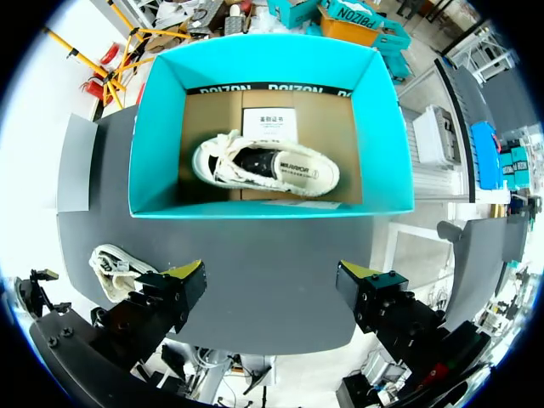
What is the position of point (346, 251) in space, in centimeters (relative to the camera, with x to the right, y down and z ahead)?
(15.6, 10.4, 35.2)

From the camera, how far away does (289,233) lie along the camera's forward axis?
1.148 feet

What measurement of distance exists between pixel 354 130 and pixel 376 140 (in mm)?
82

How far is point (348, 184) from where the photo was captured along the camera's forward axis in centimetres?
34.6

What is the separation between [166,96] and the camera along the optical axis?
0.254m

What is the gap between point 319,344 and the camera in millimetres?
356

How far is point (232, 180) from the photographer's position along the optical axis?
276 millimetres

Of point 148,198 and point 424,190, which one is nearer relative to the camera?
point 148,198

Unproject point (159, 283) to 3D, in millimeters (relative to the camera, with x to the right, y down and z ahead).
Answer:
(-56, 40, 69)

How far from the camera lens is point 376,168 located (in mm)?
288

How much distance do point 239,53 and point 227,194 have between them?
0.893ft

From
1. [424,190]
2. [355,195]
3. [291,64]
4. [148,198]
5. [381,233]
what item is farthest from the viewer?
[424,190]

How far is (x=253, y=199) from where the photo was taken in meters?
0.347

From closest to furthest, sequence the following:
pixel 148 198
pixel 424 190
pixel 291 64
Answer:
pixel 148 198
pixel 291 64
pixel 424 190

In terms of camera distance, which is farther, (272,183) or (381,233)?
(381,233)

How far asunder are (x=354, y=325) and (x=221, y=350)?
367mm

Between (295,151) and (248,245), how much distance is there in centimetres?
19.9

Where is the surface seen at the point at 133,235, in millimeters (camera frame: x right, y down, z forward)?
(-353, 85, 347)

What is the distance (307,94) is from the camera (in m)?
0.341

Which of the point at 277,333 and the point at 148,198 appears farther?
the point at 277,333

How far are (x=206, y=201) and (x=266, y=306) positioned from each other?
260mm

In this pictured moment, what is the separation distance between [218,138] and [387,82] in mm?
297

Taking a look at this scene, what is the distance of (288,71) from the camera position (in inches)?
11.12
